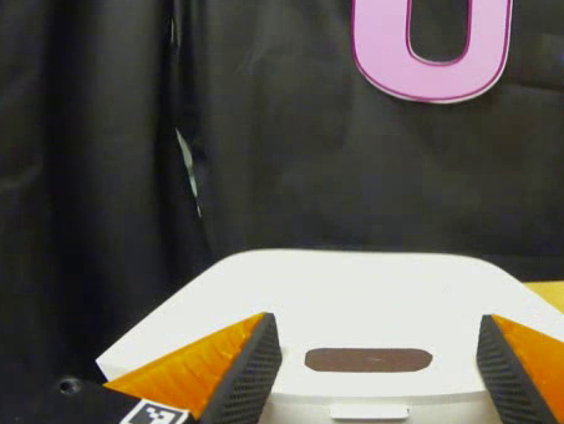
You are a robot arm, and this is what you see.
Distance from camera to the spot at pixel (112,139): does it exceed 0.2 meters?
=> Yep
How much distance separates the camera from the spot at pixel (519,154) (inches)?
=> That's 21.1 inches.
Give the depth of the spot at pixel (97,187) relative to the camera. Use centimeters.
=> Depth: 57.2 centimeters.
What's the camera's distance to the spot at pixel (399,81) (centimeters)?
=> About 56.5 centimeters.
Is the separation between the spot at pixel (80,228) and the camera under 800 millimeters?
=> Yep
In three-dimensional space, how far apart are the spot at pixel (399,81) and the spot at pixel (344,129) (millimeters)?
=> It's about 125 millimeters.
